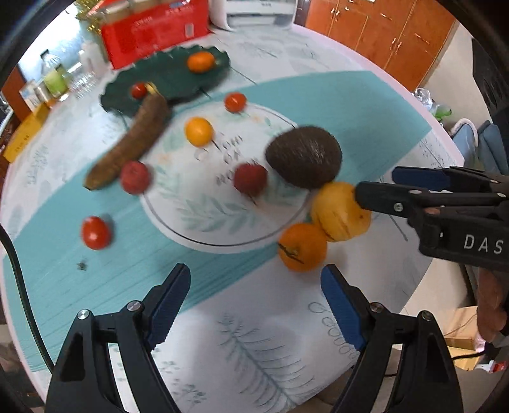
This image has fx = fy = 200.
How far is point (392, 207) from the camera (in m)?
0.094
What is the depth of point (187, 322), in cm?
14.4
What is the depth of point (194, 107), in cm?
23.6
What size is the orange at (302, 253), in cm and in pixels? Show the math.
True size ≈ 3.9 cm
Opposite edges: (302, 222), (302, 272)
Size in the image = 272 − 222 = 50 px
